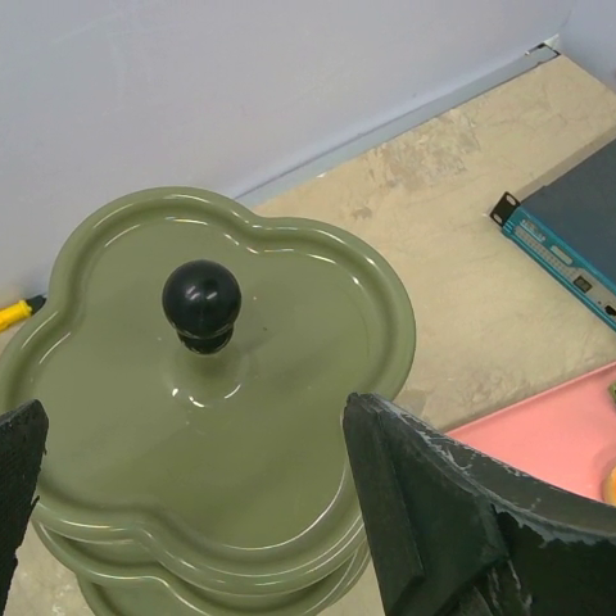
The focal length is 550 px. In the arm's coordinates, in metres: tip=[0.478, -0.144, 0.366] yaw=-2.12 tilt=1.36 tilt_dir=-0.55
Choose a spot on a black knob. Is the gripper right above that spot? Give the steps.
Black knob: at (199, 298)
Spot straight below the gripper: (215, 491)
Error right in the image ≈ -0.004 m
Error up in the image ≈ 0.053 m
Image right, in the arm's axes = (cos(yaw), sin(yaw)) = (cos(-2.12), sin(-2.12)) = (-0.522, -0.853)
Image up, in the arm's axes = (-sin(yaw), cos(yaw)) = (0.853, -0.522)
Move = error right * image right + error up * image up = -0.004 * (-0.522, -0.853) + 0.053 * (0.853, -0.522) = (0.047, -0.024) m
Goal = tip + move = (0.478, -0.144) + (0.047, -0.024) = (0.525, -0.168) m
Distance to move = sqrt(0.047^2 + (-0.024)^2) = 0.053 m
Lined up (within 0.02 m)? 0.053 >= 0.02, so no
